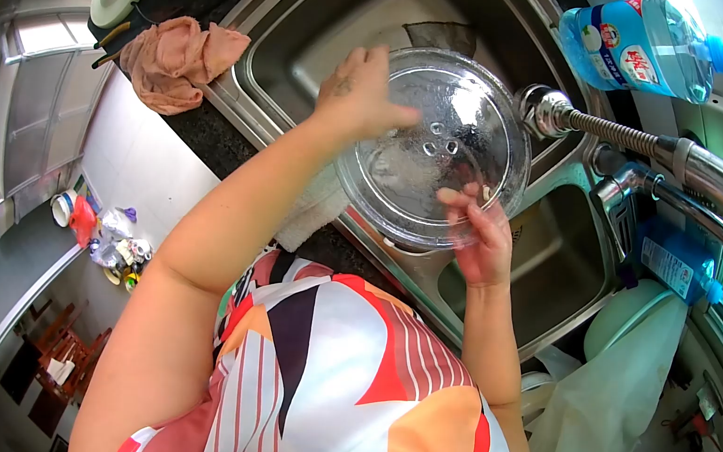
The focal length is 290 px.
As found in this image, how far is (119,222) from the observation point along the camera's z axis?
1290 millimetres

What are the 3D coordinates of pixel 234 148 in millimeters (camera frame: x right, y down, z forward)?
(-166, -104, 345)

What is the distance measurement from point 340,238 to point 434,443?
0.29 m

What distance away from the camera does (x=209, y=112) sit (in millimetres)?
319

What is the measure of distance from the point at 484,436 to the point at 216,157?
0.44 m

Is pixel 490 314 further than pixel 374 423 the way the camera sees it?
Yes

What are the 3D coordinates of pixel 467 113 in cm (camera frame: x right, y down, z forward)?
(12.4, -13.5, 30.7)

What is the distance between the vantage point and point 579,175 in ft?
1.10

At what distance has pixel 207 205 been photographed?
22.3 cm

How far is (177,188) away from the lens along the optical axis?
1312mm

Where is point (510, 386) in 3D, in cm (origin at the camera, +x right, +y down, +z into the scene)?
(19.9, 21.0, 30.0)

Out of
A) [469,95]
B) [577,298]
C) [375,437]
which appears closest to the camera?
[375,437]

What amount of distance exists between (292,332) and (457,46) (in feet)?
1.81

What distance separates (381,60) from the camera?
0.25 m

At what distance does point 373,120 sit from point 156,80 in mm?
310

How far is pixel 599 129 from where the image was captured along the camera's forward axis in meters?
0.16

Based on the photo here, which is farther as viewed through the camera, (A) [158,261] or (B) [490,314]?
(B) [490,314]

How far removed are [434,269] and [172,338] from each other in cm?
36.4

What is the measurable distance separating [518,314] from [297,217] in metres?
0.52

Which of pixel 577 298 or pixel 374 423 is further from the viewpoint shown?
pixel 577 298

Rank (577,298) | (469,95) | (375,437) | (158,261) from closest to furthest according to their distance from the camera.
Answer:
1. (375,437)
2. (158,261)
3. (469,95)
4. (577,298)

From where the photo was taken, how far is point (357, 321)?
21.1 cm

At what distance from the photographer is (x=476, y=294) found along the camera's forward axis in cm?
33.7
